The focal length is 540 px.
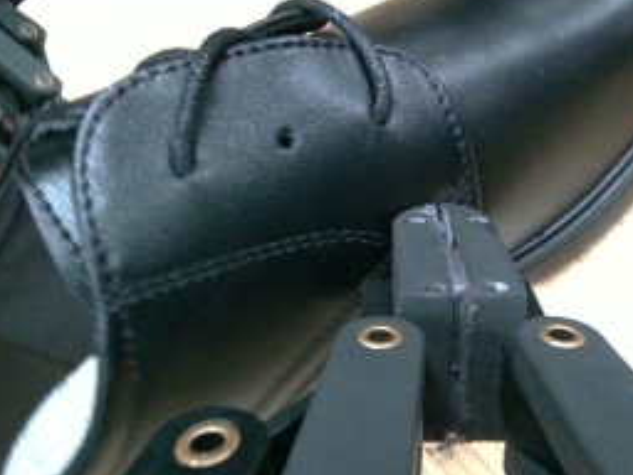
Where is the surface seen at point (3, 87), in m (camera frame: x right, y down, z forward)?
(-0.094, -0.046, 0.177)

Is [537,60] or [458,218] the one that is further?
[537,60]

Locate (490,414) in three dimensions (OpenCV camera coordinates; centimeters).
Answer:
(2.7, 2.8, 8.1)

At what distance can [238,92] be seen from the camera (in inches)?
3.51

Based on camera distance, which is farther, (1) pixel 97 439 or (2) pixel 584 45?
(2) pixel 584 45

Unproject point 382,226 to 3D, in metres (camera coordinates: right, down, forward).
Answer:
(0.012, -0.002, 0.098)

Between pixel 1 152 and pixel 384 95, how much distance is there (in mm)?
118

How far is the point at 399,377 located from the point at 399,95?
0.05 m

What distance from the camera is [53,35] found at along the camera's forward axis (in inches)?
14.14

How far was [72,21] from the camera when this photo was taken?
1.171 feet

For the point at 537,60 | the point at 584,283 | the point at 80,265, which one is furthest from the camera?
the point at 584,283

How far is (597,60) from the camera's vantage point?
0.418 feet

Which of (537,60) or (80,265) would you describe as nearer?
(80,265)

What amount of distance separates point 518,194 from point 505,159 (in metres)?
0.01

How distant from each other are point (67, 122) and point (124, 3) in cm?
29.0

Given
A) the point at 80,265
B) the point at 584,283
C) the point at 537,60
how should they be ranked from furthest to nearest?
1. the point at 584,283
2. the point at 537,60
3. the point at 80,265

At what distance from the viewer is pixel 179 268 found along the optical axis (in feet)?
0.28

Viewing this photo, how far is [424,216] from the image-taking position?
9.7 cm

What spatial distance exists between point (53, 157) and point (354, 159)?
0.05 metres

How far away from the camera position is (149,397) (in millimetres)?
90

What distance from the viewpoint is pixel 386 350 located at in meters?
0.07

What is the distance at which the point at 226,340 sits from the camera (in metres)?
0.09

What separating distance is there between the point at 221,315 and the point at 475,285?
1.60 inches
